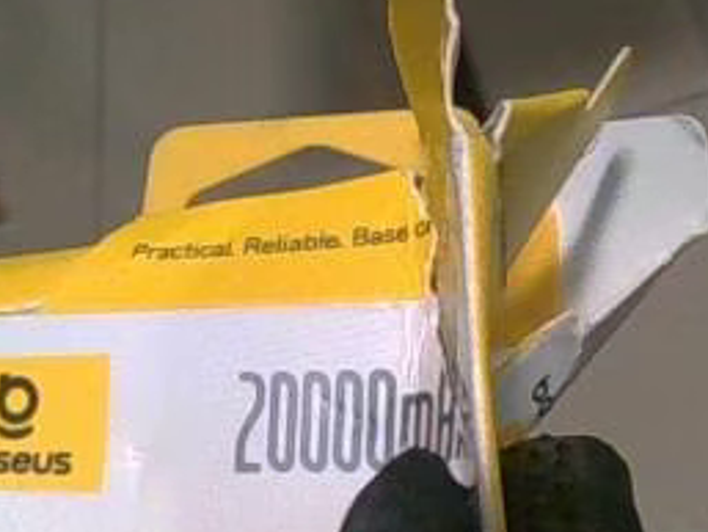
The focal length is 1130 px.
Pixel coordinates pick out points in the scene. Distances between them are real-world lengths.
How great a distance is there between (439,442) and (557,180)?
3.1 centimetres

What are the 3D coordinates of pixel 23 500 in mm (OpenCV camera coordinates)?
(-39, 28, 129)

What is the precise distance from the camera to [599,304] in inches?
4.90

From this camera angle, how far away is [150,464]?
0.129 metres

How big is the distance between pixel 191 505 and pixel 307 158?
5.1cm

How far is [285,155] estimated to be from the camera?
0.489 feet

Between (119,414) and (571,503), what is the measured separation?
0.070 m

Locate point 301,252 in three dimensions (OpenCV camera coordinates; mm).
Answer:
(-6, -1, 138)

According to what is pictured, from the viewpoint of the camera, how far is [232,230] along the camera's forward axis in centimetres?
14.2

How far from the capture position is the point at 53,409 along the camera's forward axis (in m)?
0.134

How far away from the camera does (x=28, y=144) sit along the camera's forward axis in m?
1.060

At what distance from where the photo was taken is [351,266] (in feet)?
0.445

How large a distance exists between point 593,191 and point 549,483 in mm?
51

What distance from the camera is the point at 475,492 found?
0.295 ft

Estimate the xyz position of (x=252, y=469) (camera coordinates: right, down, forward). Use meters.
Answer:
(-0.012, 0.024, 0.127)

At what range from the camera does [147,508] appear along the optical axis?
0.127 m
